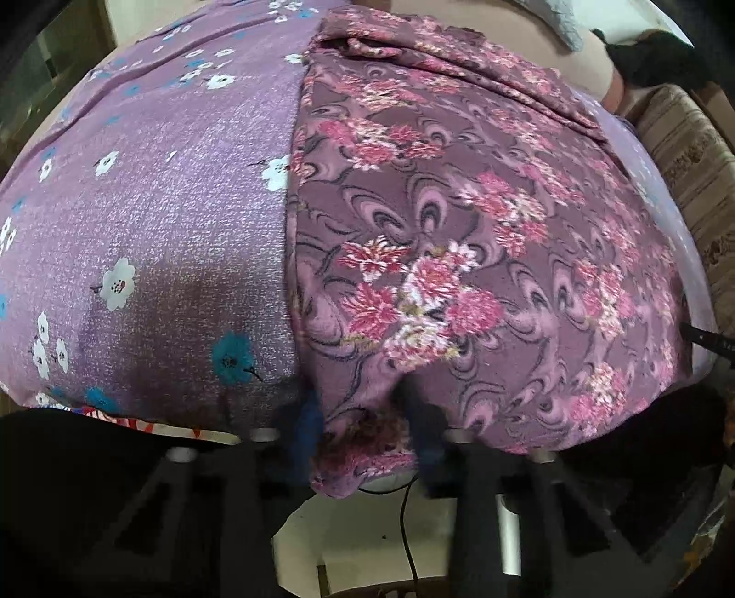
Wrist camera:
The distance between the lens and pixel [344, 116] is 145 millimetres.
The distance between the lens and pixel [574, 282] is 143 millimetres.
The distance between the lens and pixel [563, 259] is 145 millimetres.
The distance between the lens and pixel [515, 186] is 153 millimetres.
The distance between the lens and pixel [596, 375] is 134 millimetres.
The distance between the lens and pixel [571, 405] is 129 millimetres.
